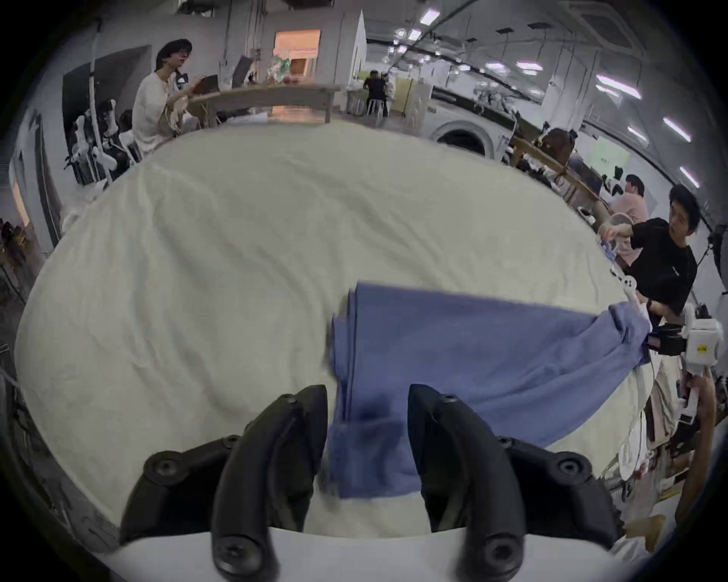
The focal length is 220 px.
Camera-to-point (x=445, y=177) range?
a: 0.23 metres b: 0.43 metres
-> b: 0.43 metres
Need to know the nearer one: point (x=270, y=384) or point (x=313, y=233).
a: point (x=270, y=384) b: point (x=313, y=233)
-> a: point (x=270, y=384)
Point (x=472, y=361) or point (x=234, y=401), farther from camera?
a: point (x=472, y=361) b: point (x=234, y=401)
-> a: point (x=472, y=361)
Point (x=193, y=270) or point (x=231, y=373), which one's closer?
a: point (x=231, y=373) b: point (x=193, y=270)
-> a: point (x=231, y=373)
